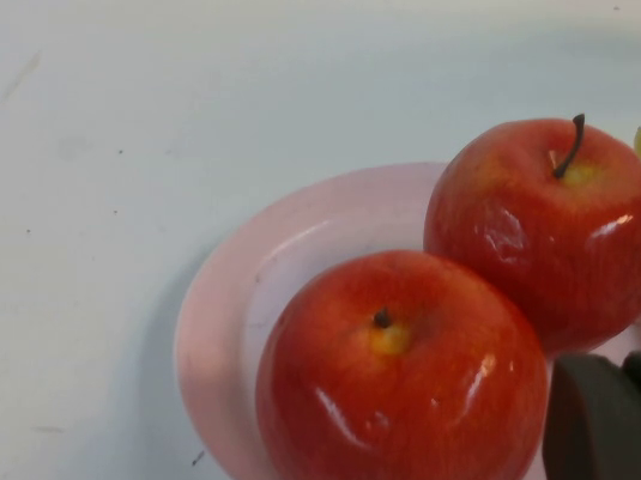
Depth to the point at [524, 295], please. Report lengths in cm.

21.7 centimeters, roughly.

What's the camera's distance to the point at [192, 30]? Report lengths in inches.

I'd say 19.7 inches.

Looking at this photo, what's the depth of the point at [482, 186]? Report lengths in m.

I'd estimate 0.226 meters.

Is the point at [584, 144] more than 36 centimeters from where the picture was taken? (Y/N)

N

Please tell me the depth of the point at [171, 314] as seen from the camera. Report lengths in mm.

I'd say 299 millimeters.

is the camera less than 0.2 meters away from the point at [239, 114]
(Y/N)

N

